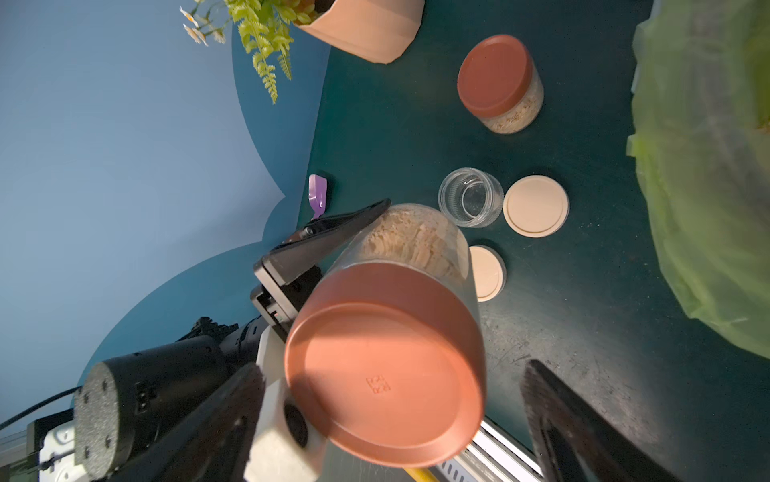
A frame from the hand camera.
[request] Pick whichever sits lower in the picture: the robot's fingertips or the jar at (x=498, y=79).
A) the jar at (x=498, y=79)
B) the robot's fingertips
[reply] B
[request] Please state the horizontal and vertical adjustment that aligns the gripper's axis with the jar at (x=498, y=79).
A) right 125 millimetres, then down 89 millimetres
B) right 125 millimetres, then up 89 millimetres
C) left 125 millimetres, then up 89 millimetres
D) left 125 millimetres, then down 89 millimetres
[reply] B
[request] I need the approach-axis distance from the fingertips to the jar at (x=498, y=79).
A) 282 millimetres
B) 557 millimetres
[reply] A
